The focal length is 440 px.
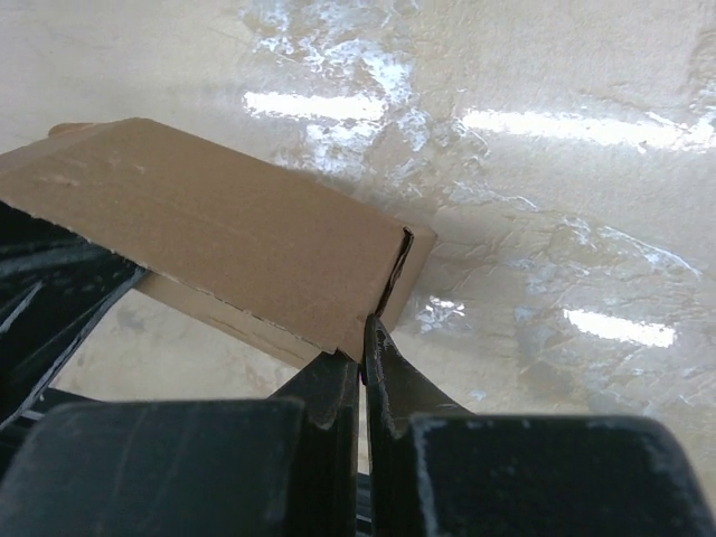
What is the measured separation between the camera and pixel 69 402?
1.123 ft

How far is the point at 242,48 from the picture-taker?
24.7 centimetres

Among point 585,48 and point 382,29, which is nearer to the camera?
point 585,48

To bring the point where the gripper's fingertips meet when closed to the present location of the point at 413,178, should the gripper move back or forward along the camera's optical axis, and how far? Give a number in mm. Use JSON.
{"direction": "forward", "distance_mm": 87}

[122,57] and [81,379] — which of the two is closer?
[122,57]

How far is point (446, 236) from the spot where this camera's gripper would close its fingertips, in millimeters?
106

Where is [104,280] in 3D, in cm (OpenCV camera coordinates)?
(-9.2, 0.2, 15.2)

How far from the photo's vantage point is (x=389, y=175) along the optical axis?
23.9 centimetres

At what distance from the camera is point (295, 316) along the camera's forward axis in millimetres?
106

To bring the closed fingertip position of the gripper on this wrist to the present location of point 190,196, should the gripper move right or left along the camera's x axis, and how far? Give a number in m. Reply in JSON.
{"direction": "left", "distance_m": 0.051}

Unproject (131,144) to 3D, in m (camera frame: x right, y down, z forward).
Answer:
(-0.078, -0.043, 0.145)

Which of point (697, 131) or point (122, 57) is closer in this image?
point (697, 131)

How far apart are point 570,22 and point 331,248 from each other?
0.17 m

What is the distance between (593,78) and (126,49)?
0.869ft

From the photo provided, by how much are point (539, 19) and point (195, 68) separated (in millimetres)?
190

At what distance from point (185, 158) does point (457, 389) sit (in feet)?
0.62

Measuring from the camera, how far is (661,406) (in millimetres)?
226

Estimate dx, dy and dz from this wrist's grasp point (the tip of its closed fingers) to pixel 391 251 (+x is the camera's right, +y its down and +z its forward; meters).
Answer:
(0.009, -0.025, -0.014)

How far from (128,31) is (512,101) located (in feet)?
0.76

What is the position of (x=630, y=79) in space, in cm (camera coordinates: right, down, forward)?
(12.2, -9.0, 20.1)

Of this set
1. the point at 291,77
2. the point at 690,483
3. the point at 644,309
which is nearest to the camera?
the point at 690,483

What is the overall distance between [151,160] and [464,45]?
16.0cm

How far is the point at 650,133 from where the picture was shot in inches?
8.00

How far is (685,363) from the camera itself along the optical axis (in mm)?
219

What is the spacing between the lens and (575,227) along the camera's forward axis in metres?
0.22

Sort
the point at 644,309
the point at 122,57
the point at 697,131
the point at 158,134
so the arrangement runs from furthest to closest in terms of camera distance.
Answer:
the point at 122,57 > the point at 644,309 > the point at 697,131 > the point at 158,134

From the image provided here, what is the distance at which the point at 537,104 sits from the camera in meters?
0.21
